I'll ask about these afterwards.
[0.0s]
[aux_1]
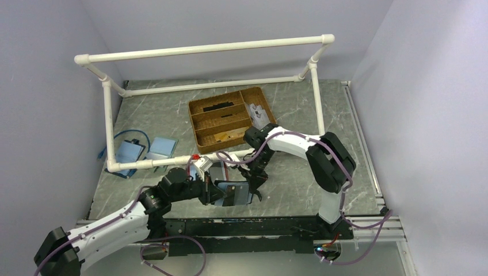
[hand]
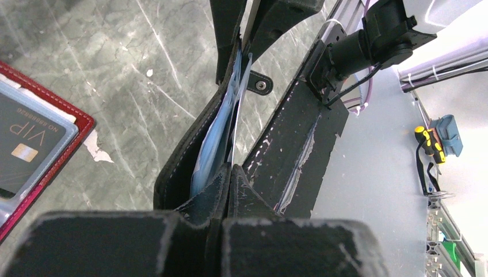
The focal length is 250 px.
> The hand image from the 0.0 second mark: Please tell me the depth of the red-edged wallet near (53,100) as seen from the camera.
Approximately 0.177 meters.
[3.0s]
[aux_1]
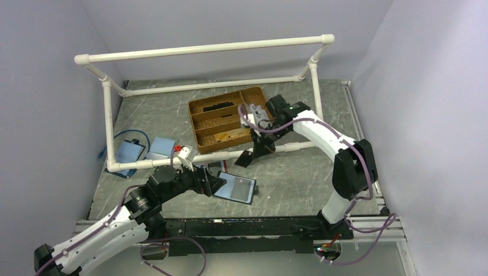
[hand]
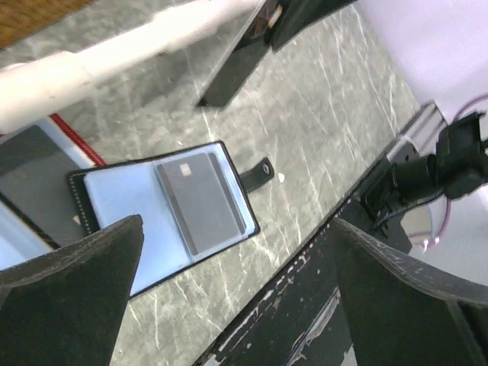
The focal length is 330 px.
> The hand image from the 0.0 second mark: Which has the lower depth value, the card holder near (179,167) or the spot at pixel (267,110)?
The card holder near (179,167).
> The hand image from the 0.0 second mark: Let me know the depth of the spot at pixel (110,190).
Approximately 0.193 meters.
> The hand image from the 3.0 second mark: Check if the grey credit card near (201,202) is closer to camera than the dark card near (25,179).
No.
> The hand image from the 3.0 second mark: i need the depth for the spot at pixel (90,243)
Approximately 0.106 meters.
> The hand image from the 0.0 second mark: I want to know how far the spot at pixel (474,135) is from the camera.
Approximately 0.827 meters.
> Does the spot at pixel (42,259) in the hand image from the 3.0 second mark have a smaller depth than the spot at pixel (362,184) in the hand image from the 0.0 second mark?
Yes.
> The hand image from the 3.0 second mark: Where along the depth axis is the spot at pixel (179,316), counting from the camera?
Approximately 0.274 meters.
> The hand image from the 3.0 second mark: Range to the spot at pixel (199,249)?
Approximately 0.288 meters.
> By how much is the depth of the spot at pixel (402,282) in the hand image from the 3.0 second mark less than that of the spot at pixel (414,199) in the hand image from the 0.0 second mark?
0.493 meters.
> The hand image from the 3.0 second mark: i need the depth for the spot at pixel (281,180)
Approximately 0.381 meters.
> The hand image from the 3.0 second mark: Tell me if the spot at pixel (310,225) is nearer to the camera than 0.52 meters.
Yes.
